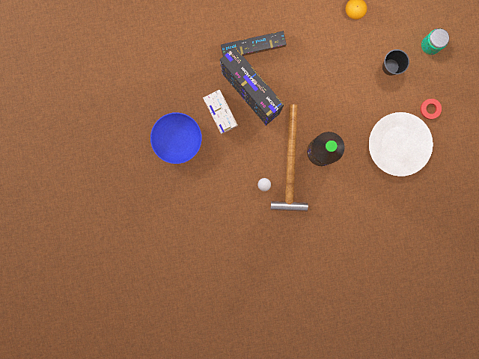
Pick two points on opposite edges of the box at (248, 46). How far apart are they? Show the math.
Physical span ≈ 19.0 cm
Endpoints: (222, 52), (285, 38)
Span in the image = √((285 - 222)² + (52 - 38)²) = 65 px
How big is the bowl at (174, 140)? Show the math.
Physical span ≈ 15.3 cm
Endpoints: (164, 161), (187, 115)
Span in the image = √((187 - 164)² + (161 - 115)²) = 51 px
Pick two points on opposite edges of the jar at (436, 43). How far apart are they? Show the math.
Physical span ≈ 5.8 cm
Endpoints: (428, 33), (441, 49)
Span in the image = √((441 - 428)² + (49 - 33)²) = 21 px
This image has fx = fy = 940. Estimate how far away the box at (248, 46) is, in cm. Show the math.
Distance from the camera = focal length × physical span / span in the image = 940 × 19.0 / 65 = 274.8 cm
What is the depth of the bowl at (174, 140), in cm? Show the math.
Distance from the camera = focal length × physical span / span in the image = 940 × 15.3 / 51 = 282.0 cm
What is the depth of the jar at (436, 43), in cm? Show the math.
Distance from the camera = focal length × physical span / span in the image = 940 × 5.8 / 21 = 259.6 cm
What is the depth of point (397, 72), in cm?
278.0
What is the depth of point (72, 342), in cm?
281.8
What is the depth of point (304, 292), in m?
2.821
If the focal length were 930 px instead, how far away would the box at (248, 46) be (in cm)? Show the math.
Distance from the camera = focal length × physical span / span in the image = 930 × 19.0 / 65 = 271.8 cm
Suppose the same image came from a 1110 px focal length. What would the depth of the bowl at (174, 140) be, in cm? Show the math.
Distance from the camera = focal length × physical span / span in the image = 1110 × 15.3 / 51 = 333.0 cm
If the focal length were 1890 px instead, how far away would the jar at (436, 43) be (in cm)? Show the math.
Distance from the camera = focal length × physical span / span in the image = 1890 × 5.8 / 21 = 522.0 cm
